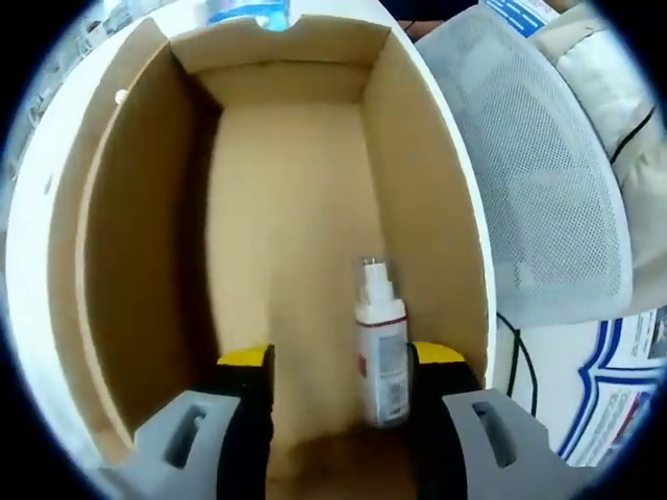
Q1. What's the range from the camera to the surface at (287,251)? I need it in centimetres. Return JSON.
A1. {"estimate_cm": 14.2}

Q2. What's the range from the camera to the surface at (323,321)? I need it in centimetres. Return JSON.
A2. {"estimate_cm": 14.0}

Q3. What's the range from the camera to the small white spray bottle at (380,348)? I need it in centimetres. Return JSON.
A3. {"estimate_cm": 11.7}

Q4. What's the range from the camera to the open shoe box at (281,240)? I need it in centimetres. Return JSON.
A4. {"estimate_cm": 14.2}

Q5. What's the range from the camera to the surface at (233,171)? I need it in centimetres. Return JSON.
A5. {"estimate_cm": 14.1}

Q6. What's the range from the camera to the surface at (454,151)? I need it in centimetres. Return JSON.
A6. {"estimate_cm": 7.7}

